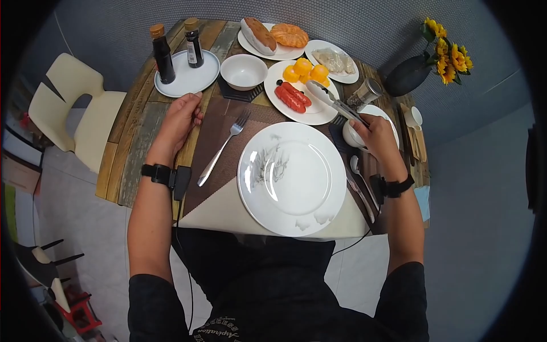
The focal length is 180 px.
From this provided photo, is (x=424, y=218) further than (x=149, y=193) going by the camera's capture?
Yes

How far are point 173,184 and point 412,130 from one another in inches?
34.28

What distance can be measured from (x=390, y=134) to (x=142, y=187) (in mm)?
491

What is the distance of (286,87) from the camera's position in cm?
41.5

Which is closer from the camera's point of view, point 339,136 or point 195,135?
point 195,135

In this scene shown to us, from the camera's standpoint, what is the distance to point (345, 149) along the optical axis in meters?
0.447

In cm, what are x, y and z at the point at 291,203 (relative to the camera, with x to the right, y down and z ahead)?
(4.1, 7.2, 36.8)

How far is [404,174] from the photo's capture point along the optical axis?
0.288 meters

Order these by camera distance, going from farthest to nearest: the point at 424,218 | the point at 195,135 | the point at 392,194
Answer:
the point at 424,218, the point at 195,135, the point at 392,194

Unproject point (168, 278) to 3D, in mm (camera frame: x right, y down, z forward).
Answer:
(-201, 213, 249)

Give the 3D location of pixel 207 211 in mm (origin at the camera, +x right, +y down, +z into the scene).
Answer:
(-130, 85, 332)

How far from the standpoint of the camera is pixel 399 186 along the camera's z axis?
11.37 inches

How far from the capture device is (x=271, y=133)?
393 mm

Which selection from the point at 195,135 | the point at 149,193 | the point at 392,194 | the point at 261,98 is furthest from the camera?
the point at 261,98

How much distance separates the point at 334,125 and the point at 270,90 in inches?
7.96

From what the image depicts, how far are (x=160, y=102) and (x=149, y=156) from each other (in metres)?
0.187

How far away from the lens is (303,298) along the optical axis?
0.283 meters

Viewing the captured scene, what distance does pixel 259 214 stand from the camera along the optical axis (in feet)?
1.150

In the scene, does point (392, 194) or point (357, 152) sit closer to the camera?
point (392, 194)

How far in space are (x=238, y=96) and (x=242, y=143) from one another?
0.436ft

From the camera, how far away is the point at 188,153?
35.3 cm

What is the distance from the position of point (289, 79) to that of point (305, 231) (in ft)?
1.277

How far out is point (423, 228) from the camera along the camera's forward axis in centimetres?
26.9
